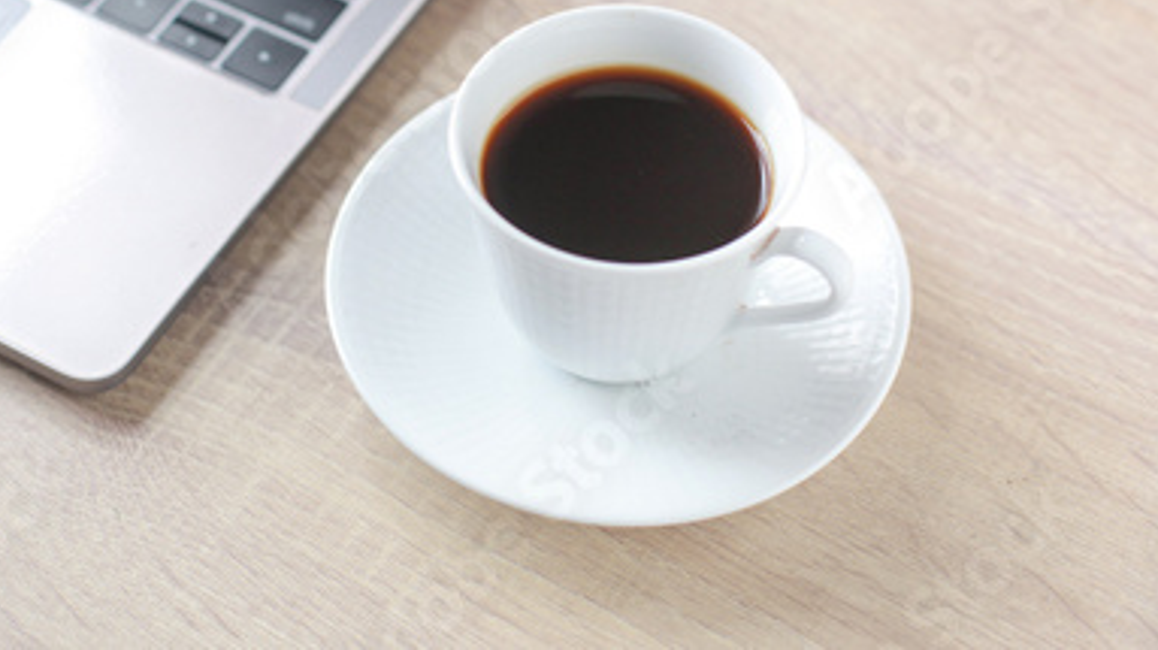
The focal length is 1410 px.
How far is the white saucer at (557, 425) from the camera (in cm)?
51.6
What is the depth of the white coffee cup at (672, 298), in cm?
49.2
